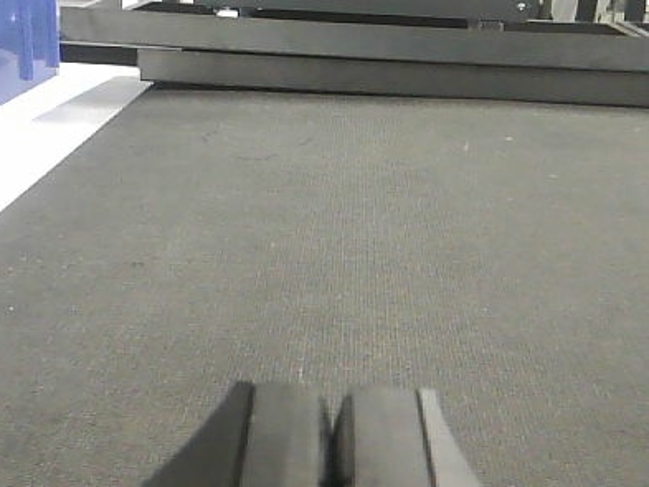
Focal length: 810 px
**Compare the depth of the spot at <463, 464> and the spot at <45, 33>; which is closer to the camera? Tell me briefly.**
The spot at <463, 464>.

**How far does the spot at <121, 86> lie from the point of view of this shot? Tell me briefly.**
Estimated at 1.050m.

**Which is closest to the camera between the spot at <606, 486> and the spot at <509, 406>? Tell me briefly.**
The nearer one is the spot at <606, 486>.

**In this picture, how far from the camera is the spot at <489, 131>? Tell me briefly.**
It's 0.861m away.

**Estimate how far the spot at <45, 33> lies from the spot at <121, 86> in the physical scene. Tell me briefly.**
Roughly 0.162m in a straight line.

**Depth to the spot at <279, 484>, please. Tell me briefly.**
Estimated at 0.088m.

